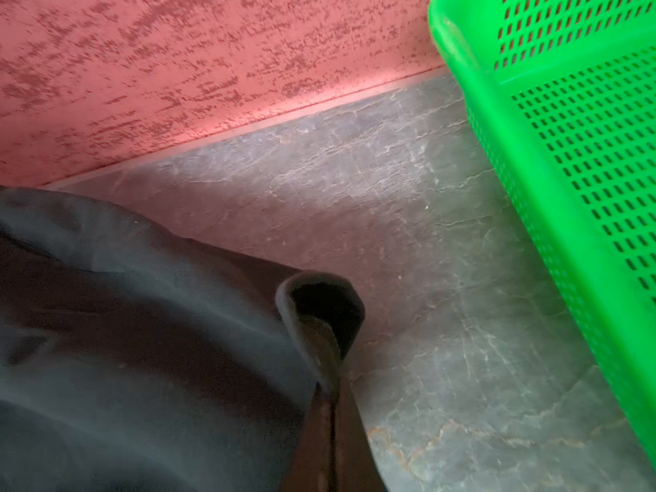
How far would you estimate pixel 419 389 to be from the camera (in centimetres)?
18.8

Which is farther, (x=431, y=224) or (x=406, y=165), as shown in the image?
(x=406, y=165)

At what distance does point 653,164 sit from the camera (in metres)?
0.189

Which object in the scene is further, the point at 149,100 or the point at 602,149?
the point at 149,100

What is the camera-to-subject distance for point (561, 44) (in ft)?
0.759

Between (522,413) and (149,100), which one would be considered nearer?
(522,413)

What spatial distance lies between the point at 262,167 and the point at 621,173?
0.305m

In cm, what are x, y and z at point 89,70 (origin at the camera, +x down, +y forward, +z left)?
(-18.4, 30.2, 26.6)

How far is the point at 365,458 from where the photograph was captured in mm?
63

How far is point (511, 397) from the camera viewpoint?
17.3 cm

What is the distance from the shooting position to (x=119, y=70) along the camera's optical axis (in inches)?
11.97

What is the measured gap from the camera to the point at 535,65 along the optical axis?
0.783ft

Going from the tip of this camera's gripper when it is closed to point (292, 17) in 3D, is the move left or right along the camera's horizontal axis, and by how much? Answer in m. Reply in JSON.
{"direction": "left", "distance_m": 0.033}

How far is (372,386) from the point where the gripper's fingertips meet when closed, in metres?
0.115

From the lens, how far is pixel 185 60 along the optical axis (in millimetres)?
297

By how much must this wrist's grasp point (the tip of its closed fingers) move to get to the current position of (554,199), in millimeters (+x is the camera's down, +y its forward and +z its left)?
(-66, 17, -94)

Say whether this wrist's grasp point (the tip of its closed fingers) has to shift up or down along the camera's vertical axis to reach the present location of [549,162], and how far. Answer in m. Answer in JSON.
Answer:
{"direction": "up", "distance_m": 0.082}

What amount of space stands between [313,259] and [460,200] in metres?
0.133

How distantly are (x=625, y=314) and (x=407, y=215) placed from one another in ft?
0.508

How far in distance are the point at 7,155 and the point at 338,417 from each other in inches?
24.29

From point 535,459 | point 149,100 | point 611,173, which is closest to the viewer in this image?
point 535,459

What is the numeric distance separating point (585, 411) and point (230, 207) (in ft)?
1.042

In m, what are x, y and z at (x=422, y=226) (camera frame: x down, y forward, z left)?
(-0.016, 0.231, -0.078)

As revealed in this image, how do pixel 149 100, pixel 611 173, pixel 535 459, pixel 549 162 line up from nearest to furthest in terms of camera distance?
pixel 549 162 → pixel 535 459 → pixel 611 173 → pixel 149 100

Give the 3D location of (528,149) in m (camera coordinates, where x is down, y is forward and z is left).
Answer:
(-0.041, 0.123, -0.090)

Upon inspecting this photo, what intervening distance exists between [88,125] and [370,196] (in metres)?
0.396

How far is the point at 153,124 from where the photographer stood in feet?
1.221
